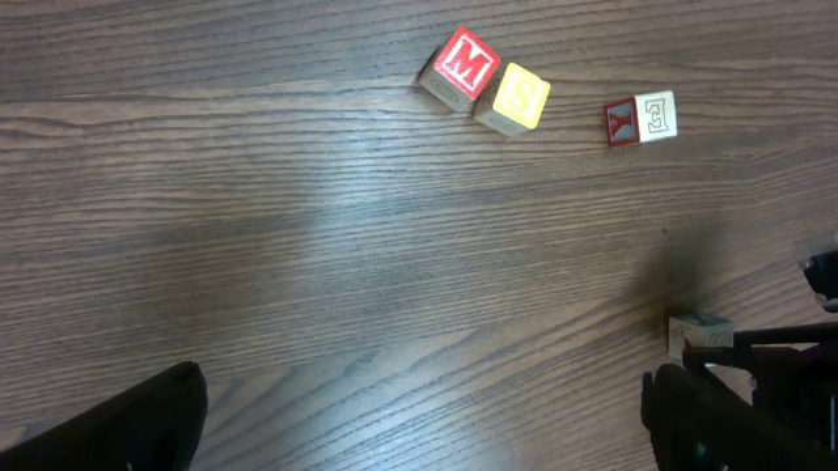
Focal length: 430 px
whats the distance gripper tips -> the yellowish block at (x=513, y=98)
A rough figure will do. 19 cm.
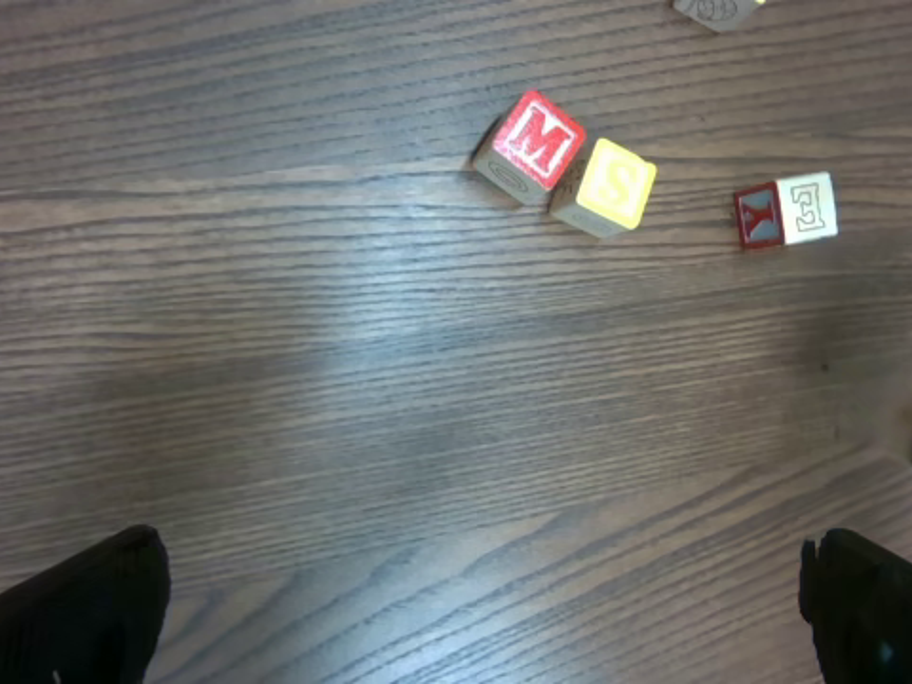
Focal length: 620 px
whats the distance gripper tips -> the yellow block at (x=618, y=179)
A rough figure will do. 20 cm.
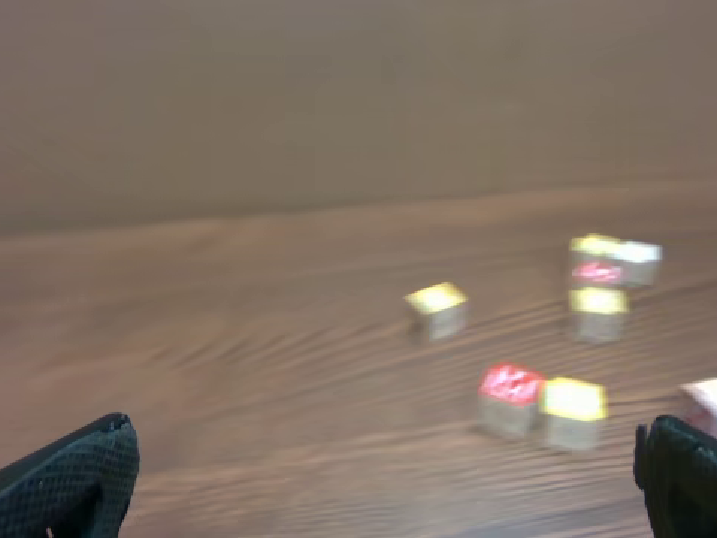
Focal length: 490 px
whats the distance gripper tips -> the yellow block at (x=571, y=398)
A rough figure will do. 24 cm.
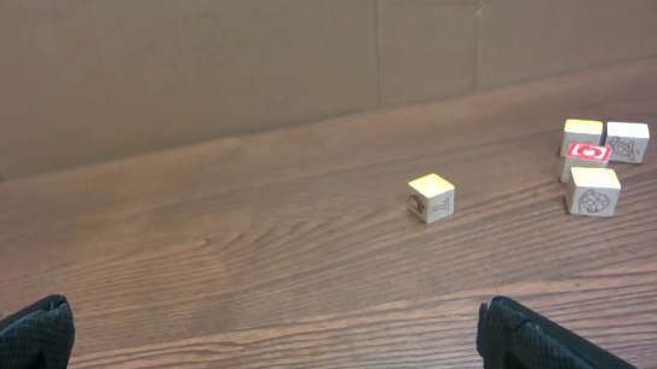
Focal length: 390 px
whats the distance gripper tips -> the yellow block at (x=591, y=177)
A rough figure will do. 36 cm.
